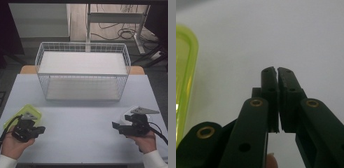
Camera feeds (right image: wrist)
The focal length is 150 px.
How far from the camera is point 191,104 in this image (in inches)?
6.65

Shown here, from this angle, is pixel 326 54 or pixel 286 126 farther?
pixel 326 54

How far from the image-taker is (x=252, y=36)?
203 mm

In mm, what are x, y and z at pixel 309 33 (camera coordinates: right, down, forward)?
(71, -72, 215)

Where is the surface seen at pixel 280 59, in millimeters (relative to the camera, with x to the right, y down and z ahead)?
(26, -31, 198)

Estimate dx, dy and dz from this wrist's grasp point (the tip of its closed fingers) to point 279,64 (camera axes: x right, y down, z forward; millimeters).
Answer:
(16, -20, 88)

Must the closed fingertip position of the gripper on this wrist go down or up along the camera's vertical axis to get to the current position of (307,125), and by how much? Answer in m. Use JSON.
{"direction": "down", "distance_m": 0.023}

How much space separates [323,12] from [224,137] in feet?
0.790

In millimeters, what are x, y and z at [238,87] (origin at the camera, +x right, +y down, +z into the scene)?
(-26, 4, 181)

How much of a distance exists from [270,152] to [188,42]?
0.162m

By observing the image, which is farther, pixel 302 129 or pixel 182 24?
pixel 182 24

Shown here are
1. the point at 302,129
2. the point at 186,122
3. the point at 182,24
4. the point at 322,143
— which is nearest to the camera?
the point at 322,143

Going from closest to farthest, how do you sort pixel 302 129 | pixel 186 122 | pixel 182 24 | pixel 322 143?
1. pixel 322 143
2. pixel 302 129
3. pixel 186 122
4. pixel 182 24

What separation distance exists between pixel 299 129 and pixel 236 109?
0.345ft

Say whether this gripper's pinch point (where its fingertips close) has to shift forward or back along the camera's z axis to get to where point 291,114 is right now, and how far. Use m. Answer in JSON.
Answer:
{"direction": "back", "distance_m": 0.023}

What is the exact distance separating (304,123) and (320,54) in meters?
0.165

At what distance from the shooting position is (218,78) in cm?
18.1

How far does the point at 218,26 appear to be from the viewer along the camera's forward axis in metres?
0.201

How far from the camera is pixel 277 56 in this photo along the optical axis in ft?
0.652

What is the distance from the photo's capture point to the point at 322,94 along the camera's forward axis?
191 mm

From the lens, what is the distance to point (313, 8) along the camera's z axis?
230 millimetres

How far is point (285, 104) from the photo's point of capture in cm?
8.4

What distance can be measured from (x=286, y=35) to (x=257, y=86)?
3.36 inches

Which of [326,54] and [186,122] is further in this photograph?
[326,54]

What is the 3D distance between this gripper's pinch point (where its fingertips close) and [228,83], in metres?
0.086

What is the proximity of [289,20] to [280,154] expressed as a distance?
0.177m

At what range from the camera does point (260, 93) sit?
0.088m
